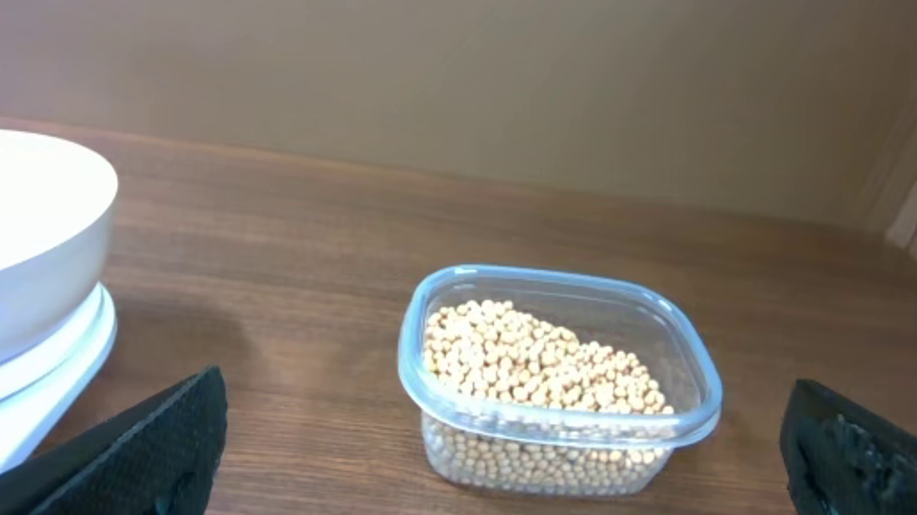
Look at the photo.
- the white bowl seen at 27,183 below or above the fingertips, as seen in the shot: Above
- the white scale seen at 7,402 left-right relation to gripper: Left
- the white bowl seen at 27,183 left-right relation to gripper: Left
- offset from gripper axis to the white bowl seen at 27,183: 27.5 cm left; 5.9 cm down
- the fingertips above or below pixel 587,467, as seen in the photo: Above
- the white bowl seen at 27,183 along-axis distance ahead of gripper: 22.5 cm
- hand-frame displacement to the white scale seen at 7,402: 22.7 cm left; 12.2 cm down; 12.3 cm forward
